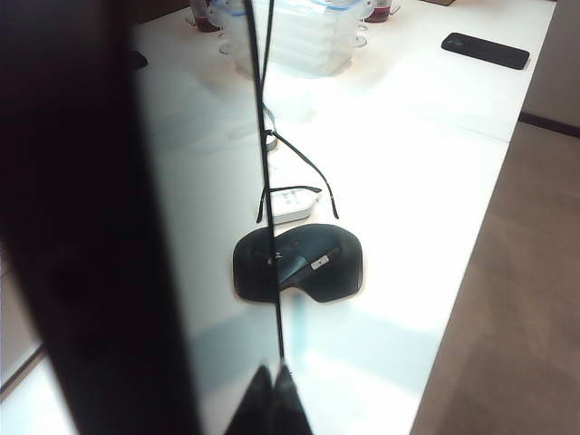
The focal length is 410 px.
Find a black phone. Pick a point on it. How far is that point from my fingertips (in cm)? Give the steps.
Where the fingertips would meet: at (257, 383), depth ≈ 9.5 cm
Black phone: at (508, 56), depth ≈ 83.2 cm
Ahead = object depth - fingertip depth = 83.2 - 9.5 = 73.7 cm
Right of the fingertips ≈ 43.4 cm
Down from the fingertips ≈ -36.4 cm
Straight-line distance = √(ahead² + right² + down²) = √(73.7² + 43.4² + (-36.4)²) = 93.0 cm
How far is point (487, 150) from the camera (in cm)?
59.1
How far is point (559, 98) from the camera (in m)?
1.96
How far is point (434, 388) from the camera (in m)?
1.08
